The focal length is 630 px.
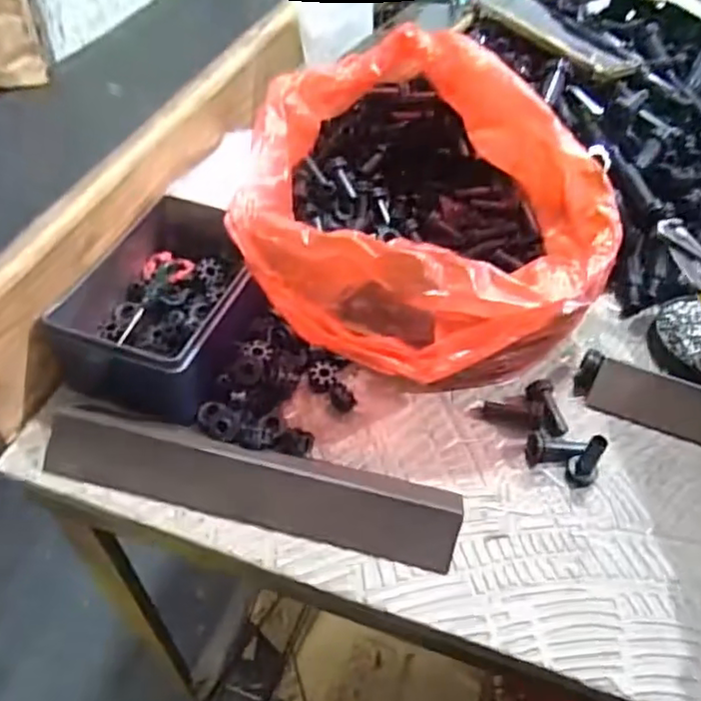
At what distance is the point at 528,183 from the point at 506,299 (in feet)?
0.469

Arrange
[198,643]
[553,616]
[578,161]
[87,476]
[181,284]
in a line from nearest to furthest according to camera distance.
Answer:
[553,616] → [87,476] → [578,161] → [181,284] → [198,643]

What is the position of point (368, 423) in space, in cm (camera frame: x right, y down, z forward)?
(1.2, 4.8, 41.0)

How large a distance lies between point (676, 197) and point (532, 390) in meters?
0.257

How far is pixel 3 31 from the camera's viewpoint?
7.627ft

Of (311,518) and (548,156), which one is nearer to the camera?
(311,518)

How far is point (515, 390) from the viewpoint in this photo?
1.434ft

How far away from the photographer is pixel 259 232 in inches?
13.32

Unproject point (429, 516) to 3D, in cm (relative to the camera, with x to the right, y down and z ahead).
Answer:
(4.4, 9.3, 35.2)

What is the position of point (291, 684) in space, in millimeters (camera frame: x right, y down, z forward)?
(-89, 499, 937)

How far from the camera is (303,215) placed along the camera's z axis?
464 mm

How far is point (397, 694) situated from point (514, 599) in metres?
0.685

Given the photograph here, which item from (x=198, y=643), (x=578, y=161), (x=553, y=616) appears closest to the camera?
(x=553, y=616)

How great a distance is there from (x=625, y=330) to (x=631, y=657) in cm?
25.4

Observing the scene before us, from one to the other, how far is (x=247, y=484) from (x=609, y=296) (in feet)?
1.100

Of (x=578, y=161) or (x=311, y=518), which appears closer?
(x=311, y=518)

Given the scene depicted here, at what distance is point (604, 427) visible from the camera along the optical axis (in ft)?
1.381

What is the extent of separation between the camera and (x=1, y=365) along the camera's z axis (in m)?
0.355

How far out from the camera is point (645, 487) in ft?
1.278

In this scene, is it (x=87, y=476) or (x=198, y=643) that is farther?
(x=198, y=643)

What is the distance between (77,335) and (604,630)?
336 mm

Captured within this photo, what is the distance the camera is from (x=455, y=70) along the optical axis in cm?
47.3

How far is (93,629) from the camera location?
1081 millimetres
